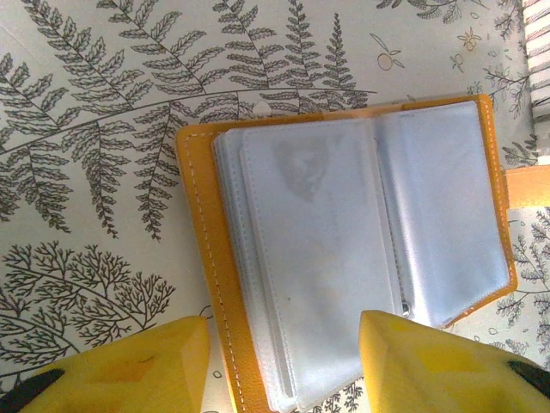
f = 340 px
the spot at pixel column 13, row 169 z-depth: 9.2 centimetres
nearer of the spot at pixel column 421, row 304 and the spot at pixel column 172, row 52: the spot at pixel column 172, row 52
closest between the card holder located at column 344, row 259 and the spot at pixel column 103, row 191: the spot at pixel column 103, row 191
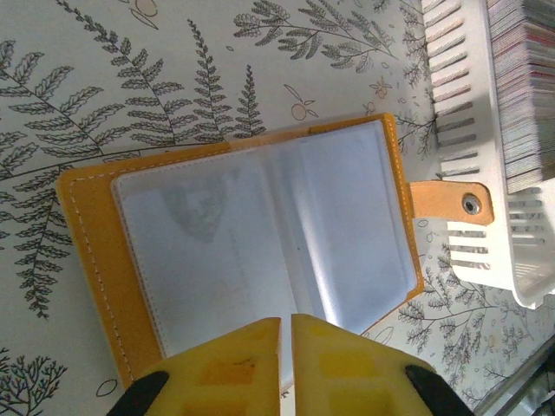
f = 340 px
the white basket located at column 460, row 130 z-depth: 20.4 centimetres
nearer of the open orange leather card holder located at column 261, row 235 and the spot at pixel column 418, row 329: the open orange leather card holder located at column 261, row 235
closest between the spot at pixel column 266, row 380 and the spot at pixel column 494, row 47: the spot at pixel column 266, row 380
